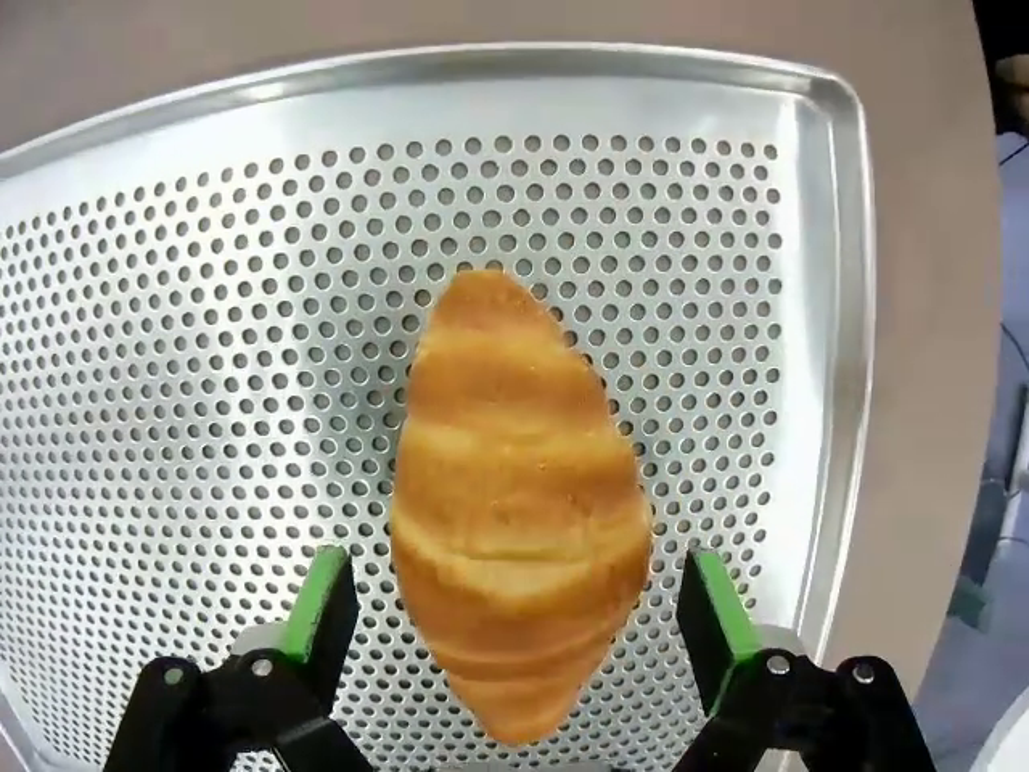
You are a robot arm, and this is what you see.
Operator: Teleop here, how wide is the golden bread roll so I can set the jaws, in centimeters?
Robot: 6.4 cm
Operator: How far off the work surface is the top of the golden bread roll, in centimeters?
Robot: 5.4 cm
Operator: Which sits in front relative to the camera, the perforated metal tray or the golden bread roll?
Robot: the golden bread roll
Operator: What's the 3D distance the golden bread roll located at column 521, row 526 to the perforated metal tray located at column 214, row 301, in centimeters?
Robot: 11.3 cm
